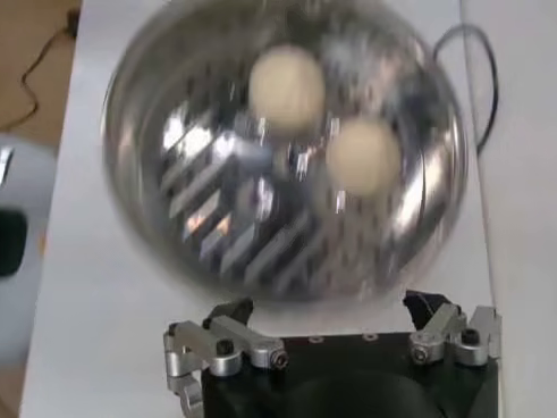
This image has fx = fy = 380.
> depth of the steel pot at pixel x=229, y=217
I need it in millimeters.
353
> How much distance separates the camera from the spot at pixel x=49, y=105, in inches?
49.9
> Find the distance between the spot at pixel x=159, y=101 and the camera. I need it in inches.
14.5
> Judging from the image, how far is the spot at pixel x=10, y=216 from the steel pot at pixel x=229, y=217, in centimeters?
80.7
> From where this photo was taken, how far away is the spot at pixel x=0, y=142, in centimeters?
100.2
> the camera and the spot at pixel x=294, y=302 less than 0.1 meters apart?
nope
